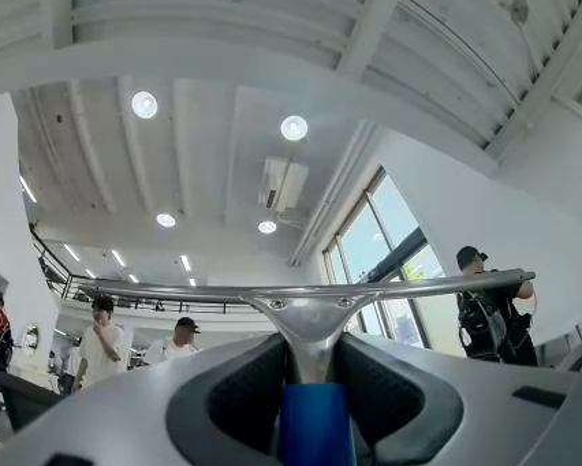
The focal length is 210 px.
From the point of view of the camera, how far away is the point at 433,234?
97.20 inches

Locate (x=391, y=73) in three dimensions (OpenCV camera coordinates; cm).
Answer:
(69.3, -114.6, 114.3)

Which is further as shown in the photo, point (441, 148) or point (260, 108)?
point (260, 108)

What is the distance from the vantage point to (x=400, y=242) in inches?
135.91

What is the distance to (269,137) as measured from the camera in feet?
14.284

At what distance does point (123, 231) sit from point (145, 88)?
4104mm

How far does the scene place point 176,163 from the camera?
478.4 centimetres

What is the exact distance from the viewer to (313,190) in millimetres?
5372

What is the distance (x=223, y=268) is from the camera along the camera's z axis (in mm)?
6044

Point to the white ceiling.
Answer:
(215, 4)

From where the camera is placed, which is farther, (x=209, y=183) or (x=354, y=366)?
(x=209, y=183)

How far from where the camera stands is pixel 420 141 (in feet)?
4.417

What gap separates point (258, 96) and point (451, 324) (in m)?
5.179

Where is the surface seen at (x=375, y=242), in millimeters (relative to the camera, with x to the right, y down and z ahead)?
(1793, 207, 4174)

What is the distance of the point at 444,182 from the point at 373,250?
2.175 meters

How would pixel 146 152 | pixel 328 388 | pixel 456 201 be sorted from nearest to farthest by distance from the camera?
pixel 328 388 → pixel 456 201 → pixel 146 152

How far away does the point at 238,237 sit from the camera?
21.473ft

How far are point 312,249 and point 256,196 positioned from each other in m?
2.284
